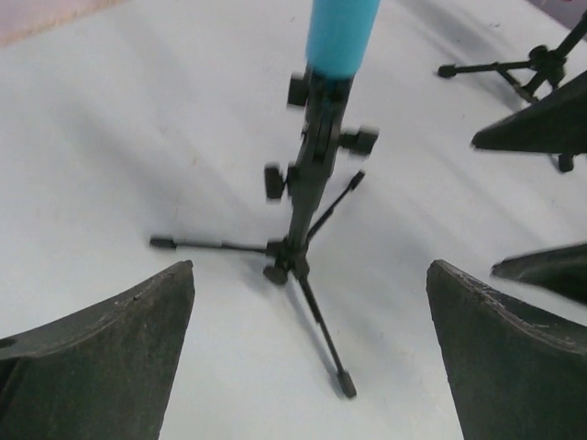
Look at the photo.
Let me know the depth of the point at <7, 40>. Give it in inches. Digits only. 17.9
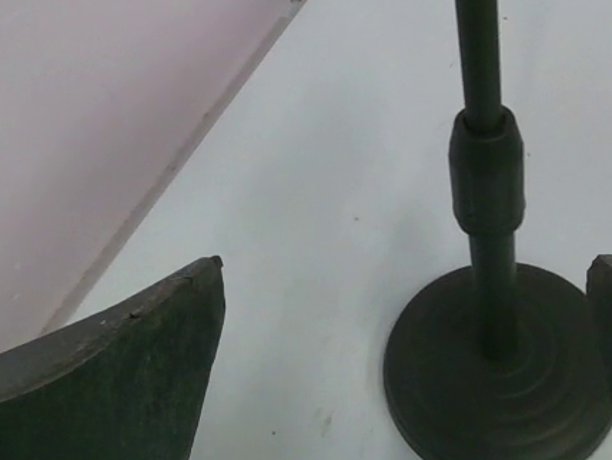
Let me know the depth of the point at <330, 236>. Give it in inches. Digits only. 14.5
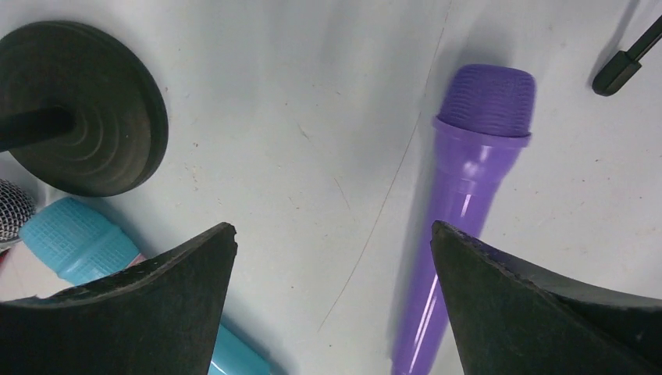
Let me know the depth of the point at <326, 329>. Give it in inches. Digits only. 10.7
